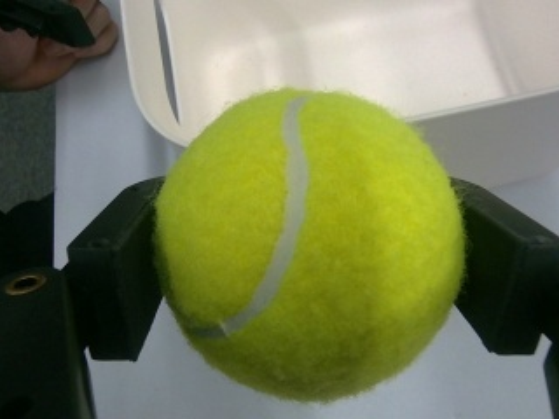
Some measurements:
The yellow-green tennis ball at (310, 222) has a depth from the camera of 7 cm.
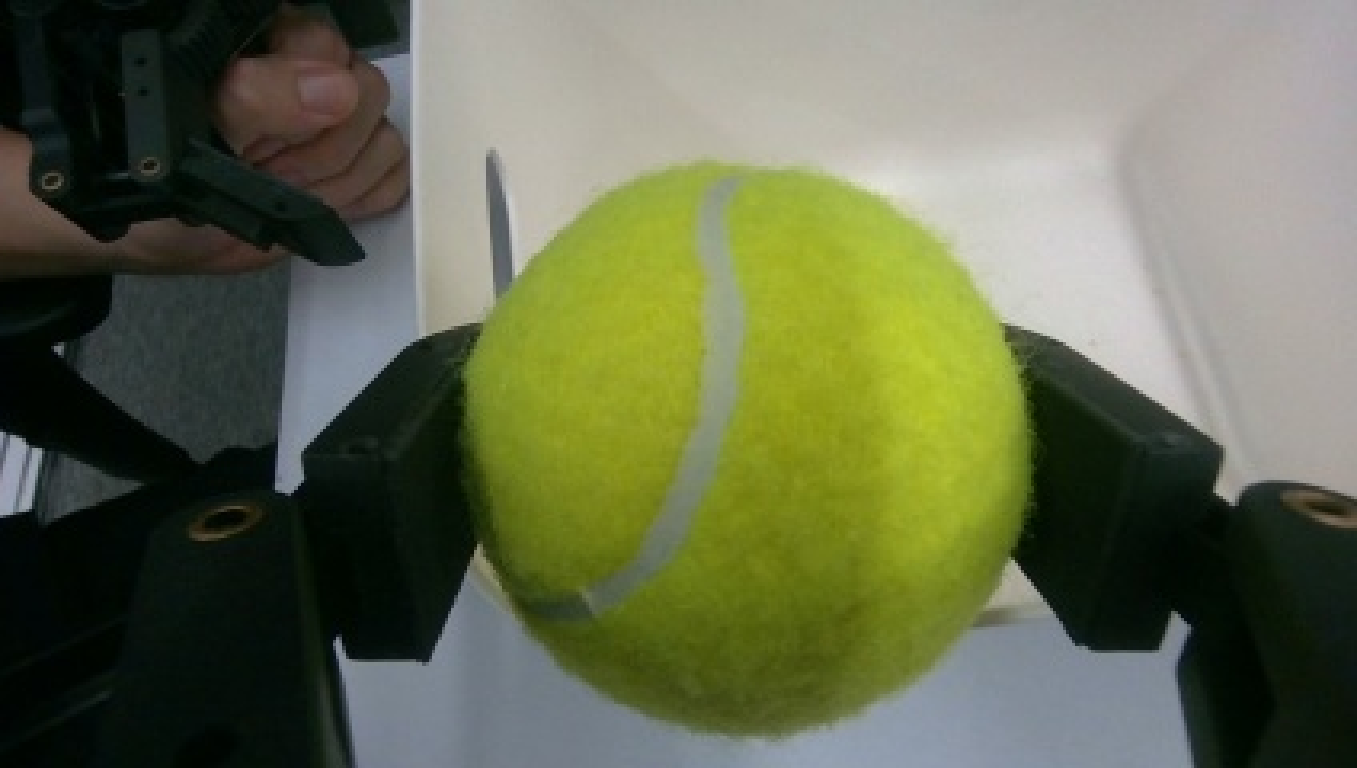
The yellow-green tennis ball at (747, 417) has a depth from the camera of 7 cm.
